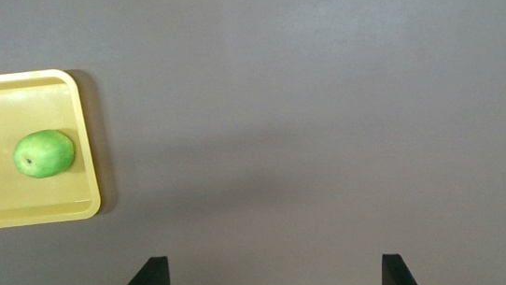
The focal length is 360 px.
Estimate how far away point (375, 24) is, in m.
0.607
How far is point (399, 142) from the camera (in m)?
0.643
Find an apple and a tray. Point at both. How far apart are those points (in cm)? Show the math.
Apple: pixel (43, 154), depth ≈ 57.9 cm
Tray: pixel (37, 100), depth ≈ 62.7 cm
Gap across the image ≈ 10.2 cm
Depth gap = 62.7 - 57.9 = 4.8 cm
Straight-line distance = √(gap across the image² + depth gap²) = √(10.2² + 4.8²) = 11.3 cm
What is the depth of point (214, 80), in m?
0.624
